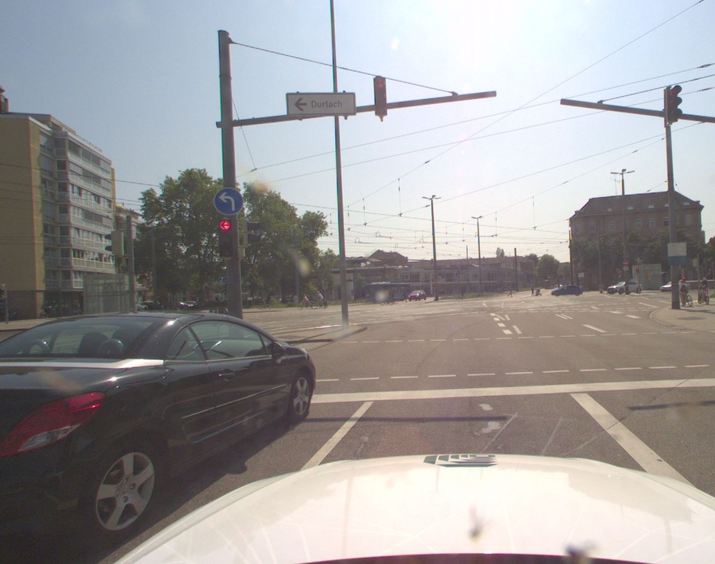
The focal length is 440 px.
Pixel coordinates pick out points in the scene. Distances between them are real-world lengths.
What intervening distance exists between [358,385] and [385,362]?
233 cm

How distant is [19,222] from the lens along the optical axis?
59.0m

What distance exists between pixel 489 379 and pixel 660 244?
80289 millimetres

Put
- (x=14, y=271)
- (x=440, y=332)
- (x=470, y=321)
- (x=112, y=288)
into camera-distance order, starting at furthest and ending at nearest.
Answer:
(x=14, y=271) → (x=112, y=288) → (x=470, y=321) → (x=440, y=332)

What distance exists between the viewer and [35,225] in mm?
59763

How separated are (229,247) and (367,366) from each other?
6153cm

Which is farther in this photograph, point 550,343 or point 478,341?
point 478,341

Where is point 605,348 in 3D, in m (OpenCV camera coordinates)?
(6.17, 1.64, 9.81)

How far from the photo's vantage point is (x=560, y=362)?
818cm

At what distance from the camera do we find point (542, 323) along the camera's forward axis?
1769cm

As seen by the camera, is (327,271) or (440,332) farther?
(327,271)

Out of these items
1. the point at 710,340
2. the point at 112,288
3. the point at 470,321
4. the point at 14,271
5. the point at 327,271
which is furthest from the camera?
the point at 327,271

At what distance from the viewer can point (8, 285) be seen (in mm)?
58722

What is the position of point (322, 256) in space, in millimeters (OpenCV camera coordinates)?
(-5441, -4504, 82850)

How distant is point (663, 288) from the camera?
2054 inches

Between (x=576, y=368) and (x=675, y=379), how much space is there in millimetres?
1731

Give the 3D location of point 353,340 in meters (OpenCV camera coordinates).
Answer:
(0.02, 1.86, 14.23)

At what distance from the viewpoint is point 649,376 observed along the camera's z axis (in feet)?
21.1

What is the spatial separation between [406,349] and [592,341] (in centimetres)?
534

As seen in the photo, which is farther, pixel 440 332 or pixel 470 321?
pixel 470 321

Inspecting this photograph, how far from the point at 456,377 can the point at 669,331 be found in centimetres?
1037

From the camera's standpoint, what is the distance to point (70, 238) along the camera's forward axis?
210ft

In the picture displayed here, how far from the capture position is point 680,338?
1100 centimetres
